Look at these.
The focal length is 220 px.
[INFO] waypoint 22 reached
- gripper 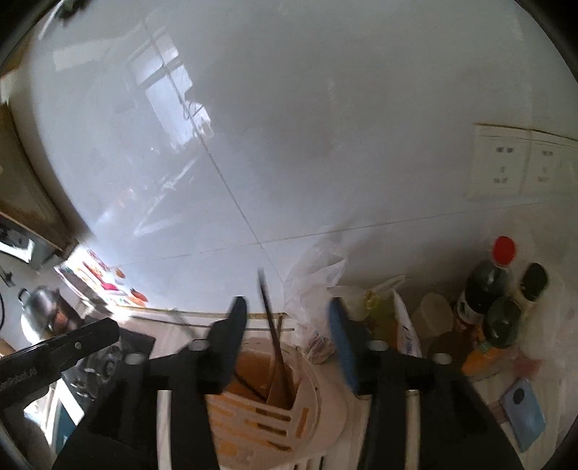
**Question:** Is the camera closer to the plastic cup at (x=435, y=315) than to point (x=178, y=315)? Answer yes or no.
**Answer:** Yes.

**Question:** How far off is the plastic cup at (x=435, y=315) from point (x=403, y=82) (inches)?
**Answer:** ~12 in

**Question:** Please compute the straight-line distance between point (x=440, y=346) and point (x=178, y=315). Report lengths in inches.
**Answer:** I get 23 in.

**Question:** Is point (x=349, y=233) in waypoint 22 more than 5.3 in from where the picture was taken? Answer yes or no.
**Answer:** Yes.

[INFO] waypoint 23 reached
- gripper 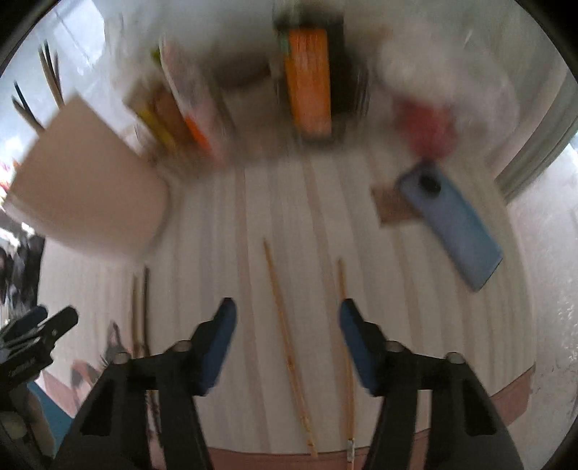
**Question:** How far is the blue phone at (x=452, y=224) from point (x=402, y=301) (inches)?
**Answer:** About 4 in apart.

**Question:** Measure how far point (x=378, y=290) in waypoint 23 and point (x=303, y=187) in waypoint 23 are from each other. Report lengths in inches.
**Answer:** Straight line: 6 in.

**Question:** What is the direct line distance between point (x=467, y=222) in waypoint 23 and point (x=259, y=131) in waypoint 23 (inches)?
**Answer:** Close to 11 in.

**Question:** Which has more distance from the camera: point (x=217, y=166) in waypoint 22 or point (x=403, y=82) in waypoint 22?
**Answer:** Point (x=217, y=166) in waypoint 22 is deeper.

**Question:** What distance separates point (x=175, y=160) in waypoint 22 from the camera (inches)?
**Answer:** That's 9 in.

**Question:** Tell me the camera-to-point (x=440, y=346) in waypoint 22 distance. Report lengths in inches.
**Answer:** Roughly 9 in.

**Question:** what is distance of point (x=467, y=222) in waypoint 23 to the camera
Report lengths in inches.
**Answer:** 8 in from the camera.

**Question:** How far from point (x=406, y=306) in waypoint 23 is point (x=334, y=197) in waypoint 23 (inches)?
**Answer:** Just about 6 in.

